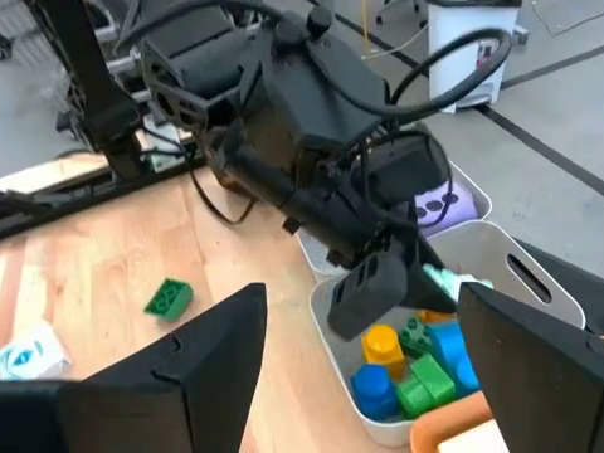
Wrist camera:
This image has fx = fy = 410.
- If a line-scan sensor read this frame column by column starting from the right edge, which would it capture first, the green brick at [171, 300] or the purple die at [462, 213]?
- the purple die
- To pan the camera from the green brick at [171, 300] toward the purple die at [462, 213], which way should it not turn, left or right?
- left
